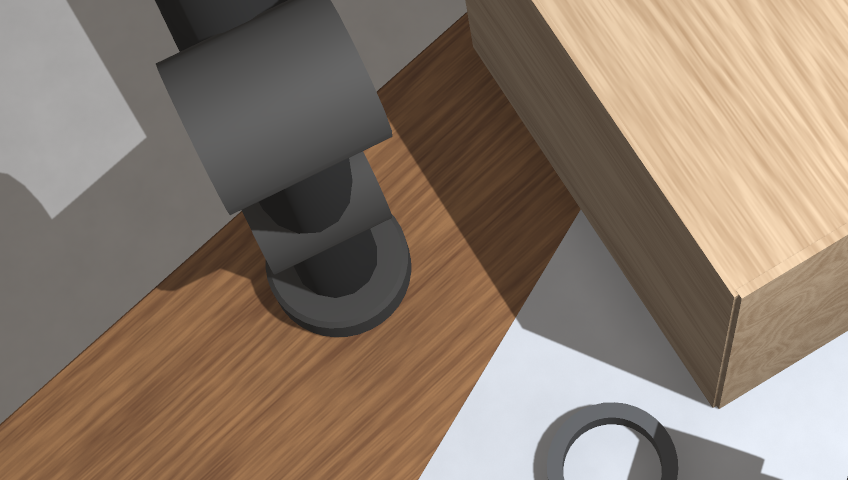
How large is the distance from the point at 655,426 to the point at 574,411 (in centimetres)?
6.9

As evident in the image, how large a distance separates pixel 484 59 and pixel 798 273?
44.2 centimetres

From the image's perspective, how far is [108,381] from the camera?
162.3 centimetres

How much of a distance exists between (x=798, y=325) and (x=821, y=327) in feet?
0.20

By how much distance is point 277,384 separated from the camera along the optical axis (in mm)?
1609

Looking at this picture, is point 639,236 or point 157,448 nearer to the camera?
point 639,236

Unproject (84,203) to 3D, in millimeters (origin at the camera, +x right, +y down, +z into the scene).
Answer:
(-393, -42, 2337)

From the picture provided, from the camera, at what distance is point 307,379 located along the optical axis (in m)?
1.61

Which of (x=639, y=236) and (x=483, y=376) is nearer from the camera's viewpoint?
(x=639, y=236)

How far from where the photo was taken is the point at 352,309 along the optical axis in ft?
5.20

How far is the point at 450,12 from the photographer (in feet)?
7.78

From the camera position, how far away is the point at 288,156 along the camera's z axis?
1.02 m

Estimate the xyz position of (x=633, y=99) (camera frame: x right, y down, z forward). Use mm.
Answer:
(138, -92, 1328)

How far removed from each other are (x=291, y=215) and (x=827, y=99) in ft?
1.17

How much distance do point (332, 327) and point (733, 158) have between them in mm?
408

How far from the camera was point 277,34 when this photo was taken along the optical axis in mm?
1019

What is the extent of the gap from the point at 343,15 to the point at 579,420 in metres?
0.95

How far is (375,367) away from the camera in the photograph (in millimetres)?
1606

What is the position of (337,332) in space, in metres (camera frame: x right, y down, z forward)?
(-0.069, 0.073, 1.599)

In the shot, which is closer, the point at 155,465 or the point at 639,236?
the point at 639,236

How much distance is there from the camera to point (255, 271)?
1.64m
